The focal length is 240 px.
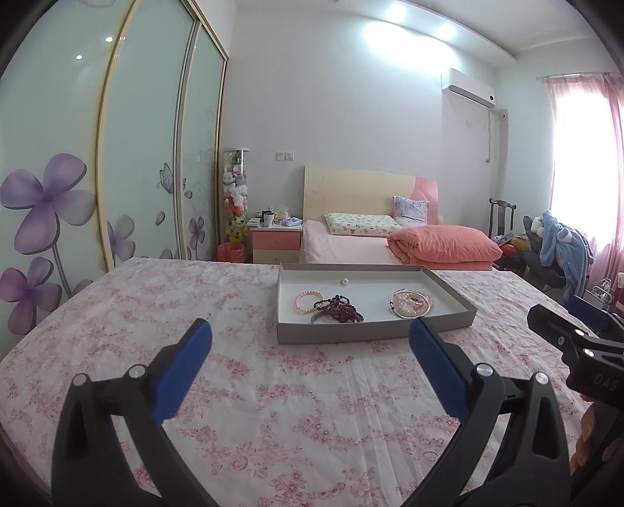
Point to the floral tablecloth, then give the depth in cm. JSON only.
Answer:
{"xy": [273, 409], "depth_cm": 20.1}

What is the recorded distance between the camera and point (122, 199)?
85.9 centimetres

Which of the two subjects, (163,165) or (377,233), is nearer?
(163,165)

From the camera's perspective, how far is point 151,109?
36.95 inches

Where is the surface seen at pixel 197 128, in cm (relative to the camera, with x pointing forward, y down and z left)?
(158.9, -102.3, 91.9)

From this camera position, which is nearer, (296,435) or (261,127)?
(296,435)

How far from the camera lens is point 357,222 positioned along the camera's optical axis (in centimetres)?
206.5

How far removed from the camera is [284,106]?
2065mm

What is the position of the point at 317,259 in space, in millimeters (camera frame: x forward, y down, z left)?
(1478, 29, -38)

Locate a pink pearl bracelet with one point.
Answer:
(306, 302)

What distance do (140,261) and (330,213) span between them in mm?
1940

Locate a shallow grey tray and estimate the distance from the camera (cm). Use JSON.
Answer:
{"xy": [374, 332], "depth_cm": 30.6}

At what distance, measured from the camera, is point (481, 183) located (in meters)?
2.443

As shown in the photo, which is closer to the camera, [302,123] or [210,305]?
[210,305]

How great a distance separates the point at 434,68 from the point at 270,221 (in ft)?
8.882

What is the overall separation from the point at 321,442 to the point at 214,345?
18.5 cm

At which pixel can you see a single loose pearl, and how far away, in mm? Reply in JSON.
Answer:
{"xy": [344, 281], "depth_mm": 475}

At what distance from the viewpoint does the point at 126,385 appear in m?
0.050

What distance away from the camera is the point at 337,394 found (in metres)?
0.224

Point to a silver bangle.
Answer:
(412, 304)

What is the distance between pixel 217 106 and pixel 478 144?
308.7 centimetres

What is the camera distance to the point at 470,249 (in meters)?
1.256
